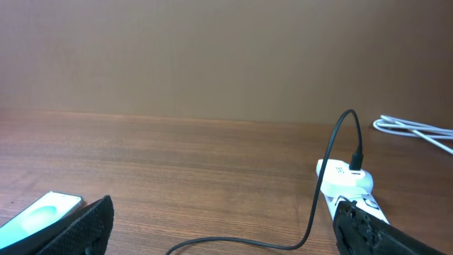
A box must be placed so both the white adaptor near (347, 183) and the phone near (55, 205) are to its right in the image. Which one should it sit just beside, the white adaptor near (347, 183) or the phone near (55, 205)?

The phone.

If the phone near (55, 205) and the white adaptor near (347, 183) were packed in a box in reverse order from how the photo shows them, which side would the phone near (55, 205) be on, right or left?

Right.

